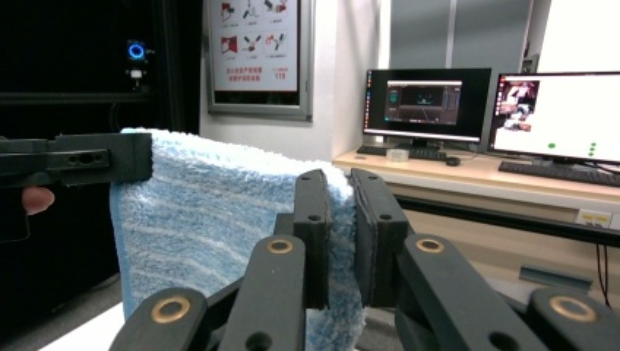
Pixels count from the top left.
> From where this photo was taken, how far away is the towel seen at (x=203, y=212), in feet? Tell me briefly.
Approximately 0.5 feet.
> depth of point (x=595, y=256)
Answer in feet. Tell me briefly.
3.6 feet.
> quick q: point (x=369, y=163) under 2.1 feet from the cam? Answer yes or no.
no
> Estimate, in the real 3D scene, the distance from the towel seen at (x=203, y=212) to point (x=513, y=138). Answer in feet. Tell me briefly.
5.3 feet
